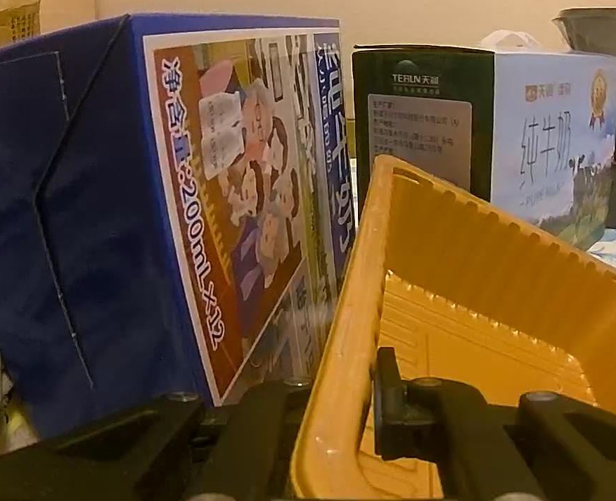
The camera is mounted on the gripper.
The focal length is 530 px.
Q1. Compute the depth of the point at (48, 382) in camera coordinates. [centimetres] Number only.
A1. 17.1

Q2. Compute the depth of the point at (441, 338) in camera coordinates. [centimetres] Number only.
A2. 27.5

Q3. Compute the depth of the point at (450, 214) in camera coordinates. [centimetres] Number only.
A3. 29.8

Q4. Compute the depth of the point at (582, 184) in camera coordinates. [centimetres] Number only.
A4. 42.5

